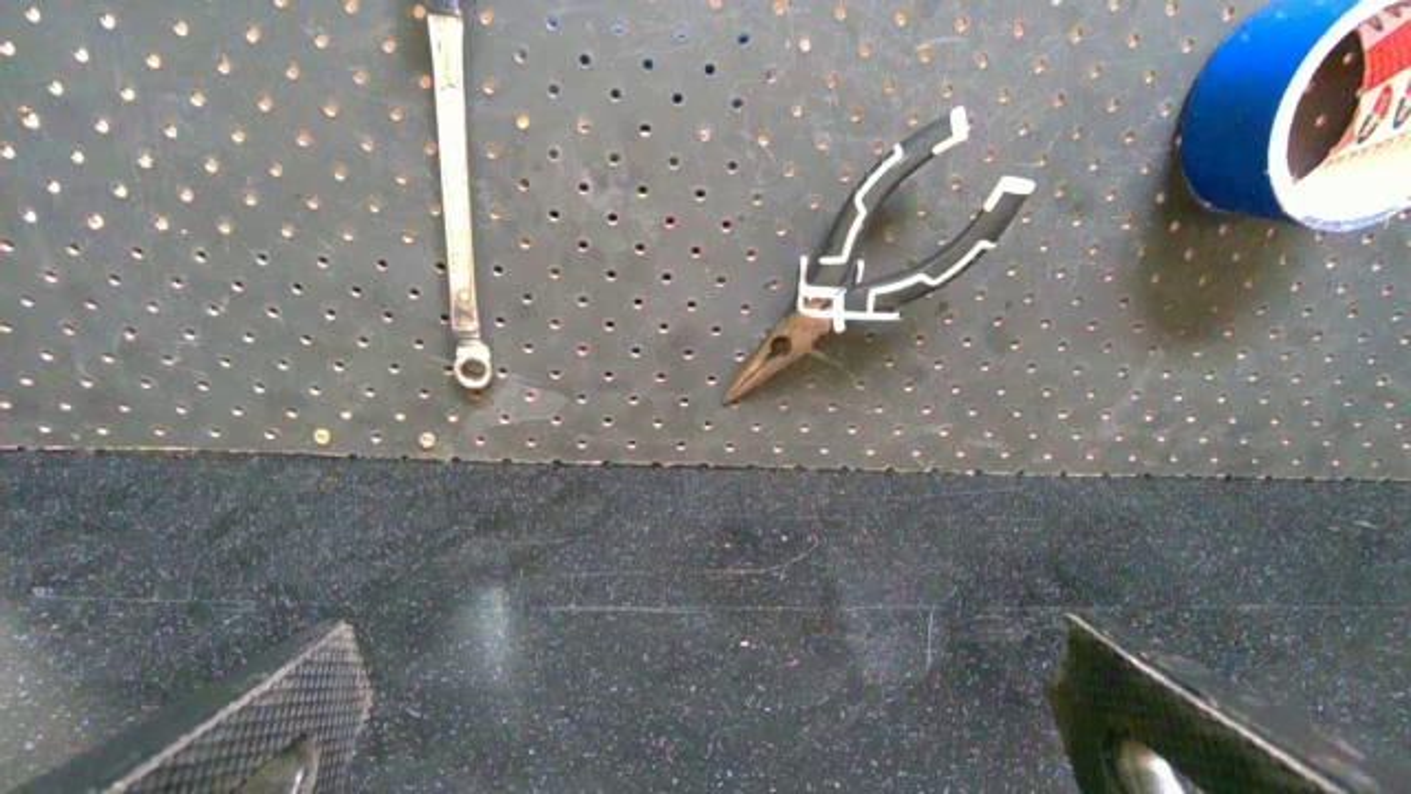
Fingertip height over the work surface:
0.148 m.
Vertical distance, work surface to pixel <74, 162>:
0.140 m.
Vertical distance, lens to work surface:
0.228 m.
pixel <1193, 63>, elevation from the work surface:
0.212 m.
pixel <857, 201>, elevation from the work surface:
0.147 m.
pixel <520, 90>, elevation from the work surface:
0.179 m.
